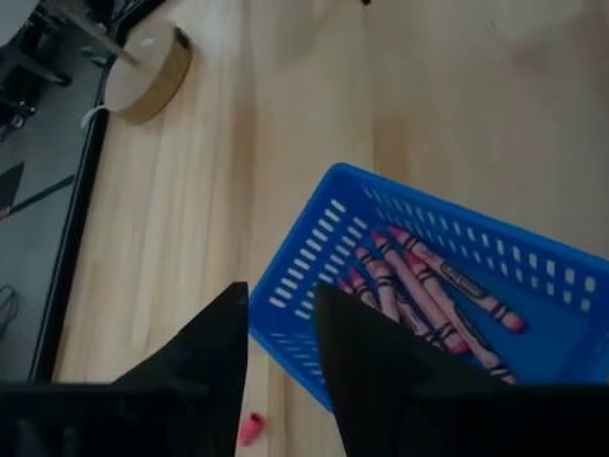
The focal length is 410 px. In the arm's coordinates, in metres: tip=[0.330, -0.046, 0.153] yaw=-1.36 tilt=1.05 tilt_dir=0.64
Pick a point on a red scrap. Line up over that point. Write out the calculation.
Red scrap: at (250, 429)
Going straight down, the gripper lands at: (446, 394)
Offset right in the image ≈ -0.126 m
Offset up in the image ≈ -0.009 m
Image right, in the arm's axes = (cos(yaw), sin(yaw)) = (cos(-1.36), sin(-1.36)) = (0.209, -0.978)
Image up, in the arm's axes = (-sin(yaw), cos(yaw)) = (0.978, 0.209)
Move = offset right · image right + offset up · image up = -0.126 · (0.209, -0.978) + (-0.009) · (0.978, 0.209) = (-0.035, 0.121) m
Goal = tip + move = (0.330, -0.046) + (-0.035, 0.121) = (0.295, 0.075) m
Distance to move = √((-0.035)² + 0.121²) = 0.126 m
Lined up before the move (within 0.02 m)? 0.126 ≥ 0.02, so no
